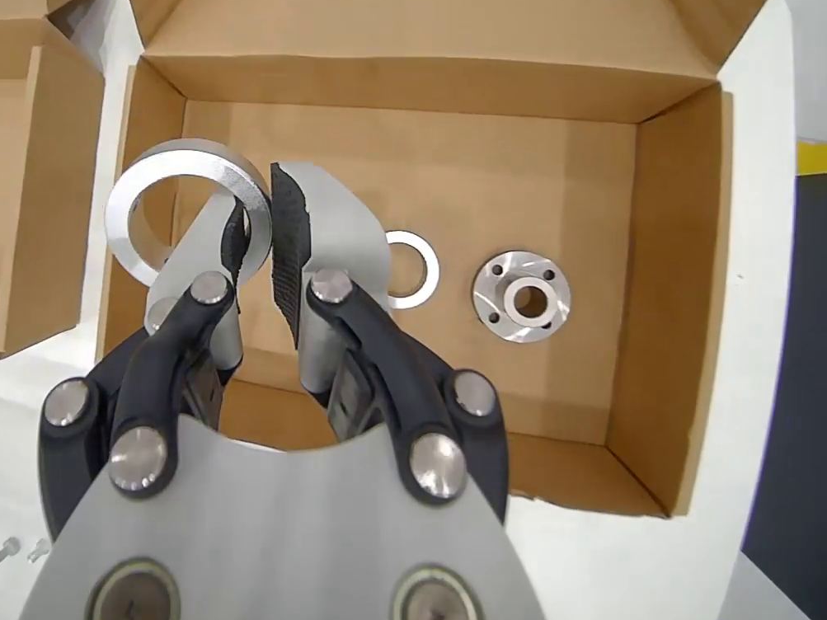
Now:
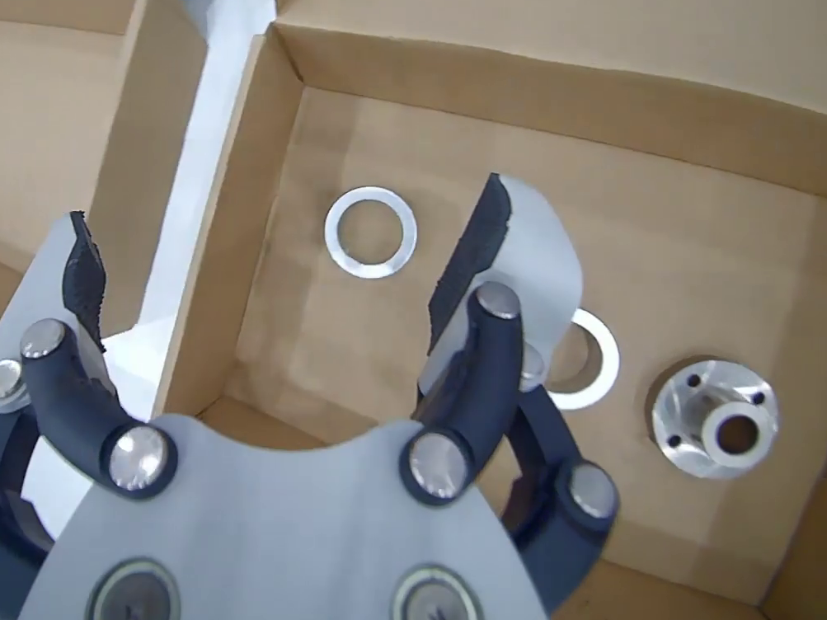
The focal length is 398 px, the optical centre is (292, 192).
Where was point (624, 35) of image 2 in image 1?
[387, 32]
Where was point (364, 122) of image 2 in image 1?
[237, 122]
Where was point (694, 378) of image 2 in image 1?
[497, 268]
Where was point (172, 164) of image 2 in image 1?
[87, 181]
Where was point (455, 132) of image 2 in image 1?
[306, 119]
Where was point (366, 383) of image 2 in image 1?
[271, 326]
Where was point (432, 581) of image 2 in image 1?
on the gripper
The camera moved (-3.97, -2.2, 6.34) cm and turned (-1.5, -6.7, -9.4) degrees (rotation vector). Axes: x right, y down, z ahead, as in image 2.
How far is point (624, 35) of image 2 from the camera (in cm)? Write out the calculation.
Match in image 1: (387, 32)
Lens distortion: too large to triangulate
Depth by eye ≈ 14.8 cm
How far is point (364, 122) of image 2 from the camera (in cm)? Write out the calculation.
Match in image 1: (237, 122)
Lens distortion: small
Corrected for the turn = (237, 122) rotated by (1.5, 6.7, 9.4) degrees = (296, 108)
Parallax in x = 296 - 364 = -68 px
Pixels from centre = 296 - 292 = 4 px
Depth = (focal length · move right - pixels from centre · move ahead) / parallax = (398 · (-3.97) - 4 · 6.34) / (-68) = (-1580.06 - 25.36) / (-68) = -1605.42 / (-68) = 23.6 cm
